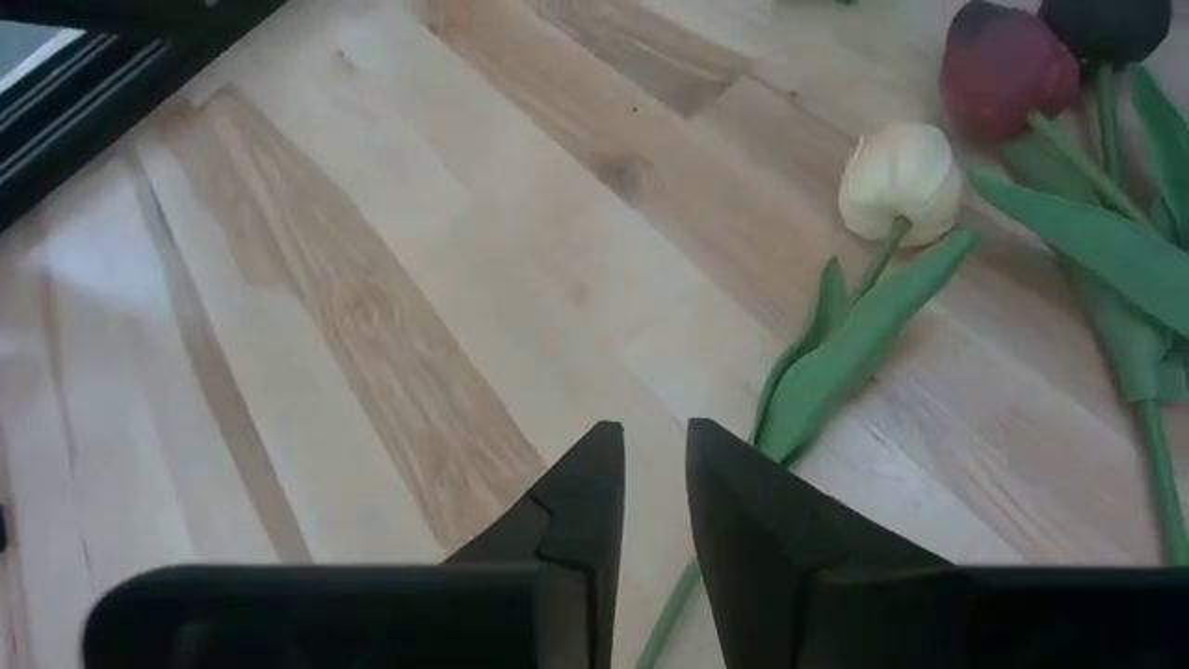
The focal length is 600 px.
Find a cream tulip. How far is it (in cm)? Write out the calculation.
Pixel: (900, 181)
Opposite edges: (900, 123), (900, 248)
Span in pixels = 248 - 123 = 125 px
True span: about 4.0 cm
Depth = focal length * true span / span in pixels = 600 * 4.0 / 125 = 19.2 cm
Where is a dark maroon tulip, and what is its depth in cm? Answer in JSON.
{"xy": [1006, 69], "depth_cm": 18.8}
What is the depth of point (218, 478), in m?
0.247
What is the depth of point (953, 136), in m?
0.212
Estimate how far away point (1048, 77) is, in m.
0.185
